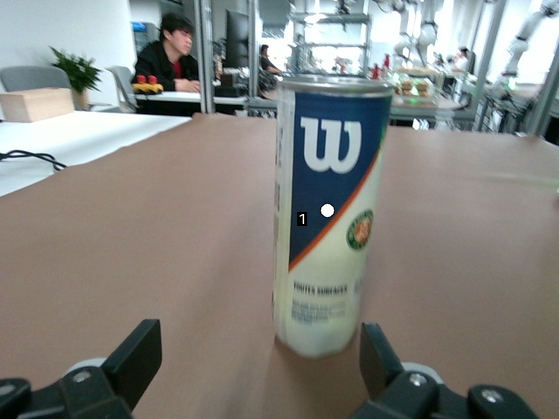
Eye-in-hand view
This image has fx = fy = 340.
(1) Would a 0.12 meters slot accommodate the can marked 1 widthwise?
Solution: Yes.
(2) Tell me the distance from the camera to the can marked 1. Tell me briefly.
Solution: 0.212 meters from the camera.
